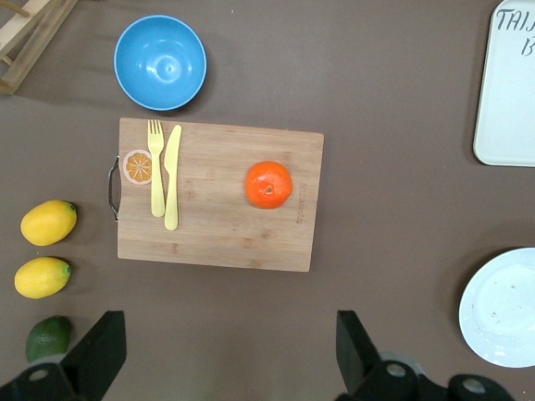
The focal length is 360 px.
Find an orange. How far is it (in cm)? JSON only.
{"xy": [268, 183], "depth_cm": 53.5}
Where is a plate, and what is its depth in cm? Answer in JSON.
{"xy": [503, 306], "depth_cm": 63.8}
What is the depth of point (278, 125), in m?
0.59
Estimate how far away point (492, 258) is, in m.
0.63
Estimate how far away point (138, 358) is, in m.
0.65
